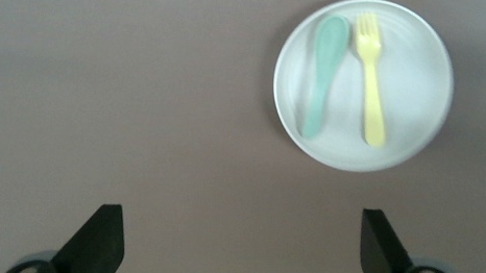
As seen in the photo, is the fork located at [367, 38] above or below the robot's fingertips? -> above
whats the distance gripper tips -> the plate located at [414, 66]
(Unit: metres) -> roughly 0.365 m
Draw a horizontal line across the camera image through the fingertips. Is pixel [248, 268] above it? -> no
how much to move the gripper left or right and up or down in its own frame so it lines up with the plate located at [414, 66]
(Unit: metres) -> right 0.181 m / up 0.049 m
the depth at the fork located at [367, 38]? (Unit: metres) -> roughly 0.459 m
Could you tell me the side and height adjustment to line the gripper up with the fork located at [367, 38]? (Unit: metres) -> right 0.123 m / up 0.082 m
